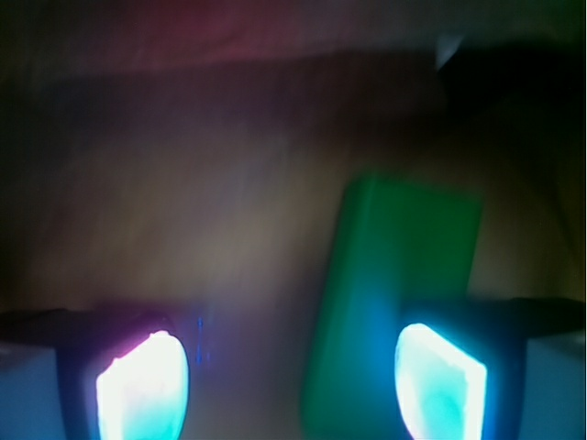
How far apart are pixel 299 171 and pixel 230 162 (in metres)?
0.021

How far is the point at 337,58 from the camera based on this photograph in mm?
96

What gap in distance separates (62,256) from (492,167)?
0.136m

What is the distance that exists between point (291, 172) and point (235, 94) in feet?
0.100

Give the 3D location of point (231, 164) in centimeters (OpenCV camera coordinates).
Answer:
(-1.5, -1.8, 9.3)

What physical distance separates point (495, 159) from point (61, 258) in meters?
0.138

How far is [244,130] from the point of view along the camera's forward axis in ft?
0.308

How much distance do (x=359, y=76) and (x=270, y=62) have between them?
29 millimetres

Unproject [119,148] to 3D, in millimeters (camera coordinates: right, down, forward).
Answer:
(-50, -24, 92)

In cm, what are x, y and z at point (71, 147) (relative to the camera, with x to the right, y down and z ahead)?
(-6.6, -2.5, 9.2)

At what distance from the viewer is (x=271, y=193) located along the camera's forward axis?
0.093 m

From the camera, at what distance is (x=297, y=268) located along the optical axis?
89mm

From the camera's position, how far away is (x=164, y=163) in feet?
0.302

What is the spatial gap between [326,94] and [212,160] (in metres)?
0.042

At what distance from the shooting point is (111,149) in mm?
92

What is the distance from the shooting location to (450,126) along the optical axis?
94 mm

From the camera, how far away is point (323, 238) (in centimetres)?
9.1

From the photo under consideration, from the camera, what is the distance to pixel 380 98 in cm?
9.5
